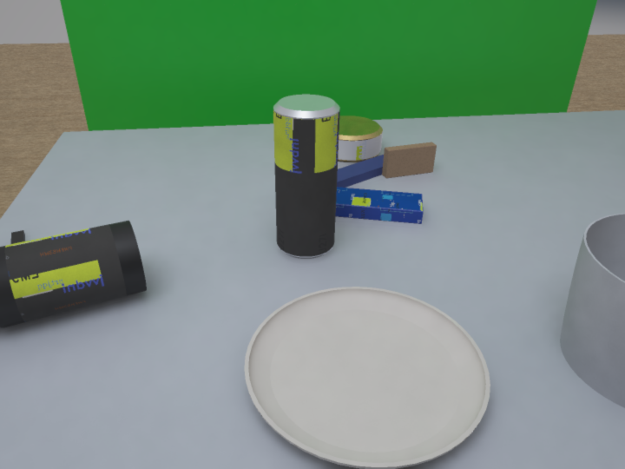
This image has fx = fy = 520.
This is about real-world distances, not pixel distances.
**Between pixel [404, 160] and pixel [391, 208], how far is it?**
11.1 cm.

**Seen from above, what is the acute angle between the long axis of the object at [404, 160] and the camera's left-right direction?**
18°.

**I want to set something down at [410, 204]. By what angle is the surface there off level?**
0°.

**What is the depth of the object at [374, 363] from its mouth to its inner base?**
1.0 cm.

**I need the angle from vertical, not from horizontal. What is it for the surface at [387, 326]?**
90°.

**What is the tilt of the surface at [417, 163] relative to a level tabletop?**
90°.

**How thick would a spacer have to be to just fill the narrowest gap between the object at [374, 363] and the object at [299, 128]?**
5.9 cm.

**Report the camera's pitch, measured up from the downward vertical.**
59°.

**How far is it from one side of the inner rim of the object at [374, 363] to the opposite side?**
15.1 cm.

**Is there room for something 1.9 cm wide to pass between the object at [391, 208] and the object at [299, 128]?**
Yes.

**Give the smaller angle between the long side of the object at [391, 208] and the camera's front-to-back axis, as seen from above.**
82°.

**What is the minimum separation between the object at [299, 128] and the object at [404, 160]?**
14.8 cm.

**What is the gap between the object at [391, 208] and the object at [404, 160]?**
6.2 cm.

